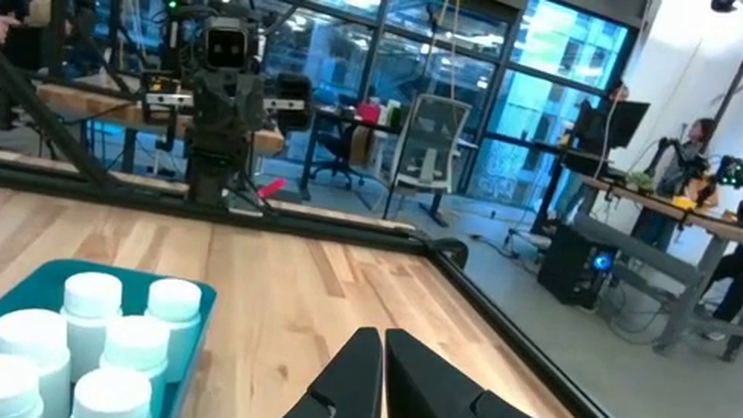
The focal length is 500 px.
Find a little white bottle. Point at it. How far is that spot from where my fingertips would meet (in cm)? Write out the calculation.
Where the fingertips would meet: pixel (391, 355), depth ≈ 10.9 cm
Little white bottle: pixel (173, 294), depth ≈ 35.1 cm
Ahead = object depth - fingertip depth = 35.1 - 10.9 = 24.2 cm
Right of the fingertips ≈ -13.1 cm
Down from the fingertips ≈ -0.2 cm
Straight-line distance = sqrt(ahead^2 + right^2 + down^2) = sqrt(24.2^2 + (-13.1)^2 + (-0.2)^2) = 27.5 cm
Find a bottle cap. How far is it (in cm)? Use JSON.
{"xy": [93, 289], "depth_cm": 32.4}
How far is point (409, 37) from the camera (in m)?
4.629
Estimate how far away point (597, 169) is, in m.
3.917
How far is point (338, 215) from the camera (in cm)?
87.9
